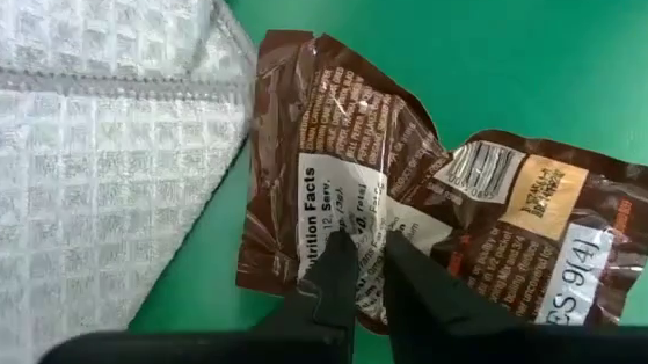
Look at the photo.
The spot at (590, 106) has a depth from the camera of 106 millimetres.
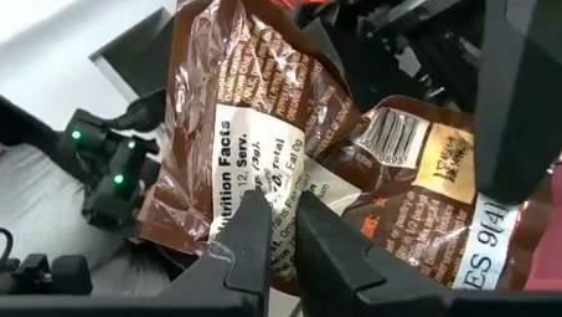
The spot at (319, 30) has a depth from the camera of 162 millimetres.
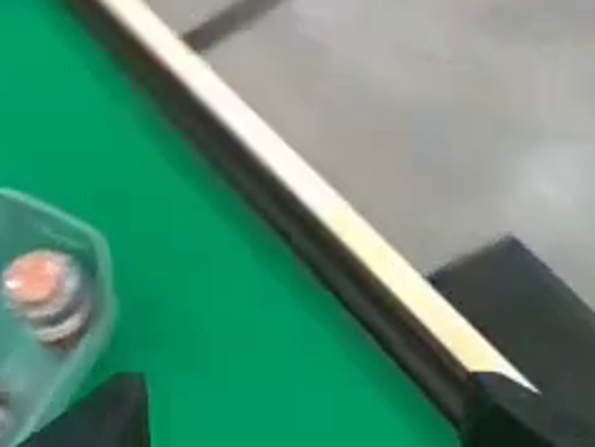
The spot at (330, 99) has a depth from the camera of 1617 millimetres.
